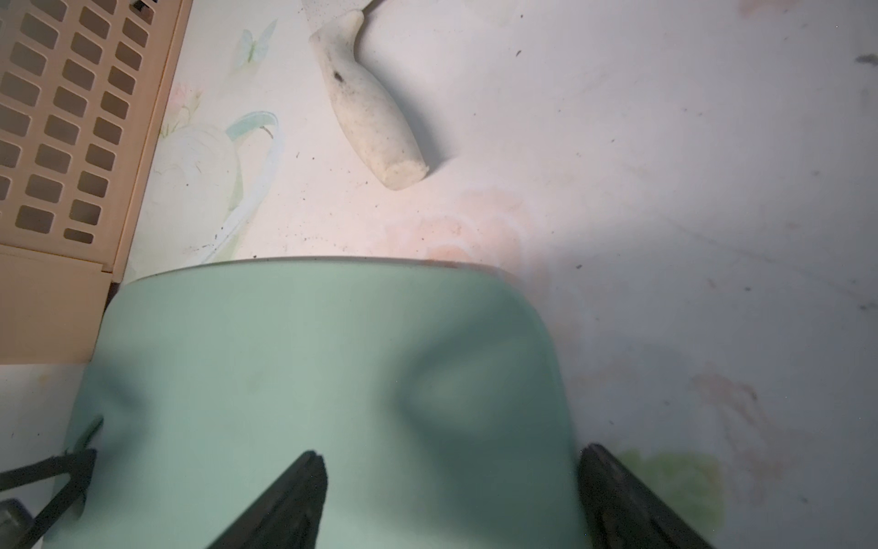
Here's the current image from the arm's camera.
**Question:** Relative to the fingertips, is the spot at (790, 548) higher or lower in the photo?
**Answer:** lower

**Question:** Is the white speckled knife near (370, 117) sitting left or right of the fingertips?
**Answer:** left

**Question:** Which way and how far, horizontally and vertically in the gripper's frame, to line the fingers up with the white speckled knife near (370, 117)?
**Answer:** left by 0.029 m, up by 0.087 m

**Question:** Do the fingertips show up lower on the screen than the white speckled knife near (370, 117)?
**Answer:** yes

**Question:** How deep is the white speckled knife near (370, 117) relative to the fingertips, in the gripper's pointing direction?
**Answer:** 0.080 m

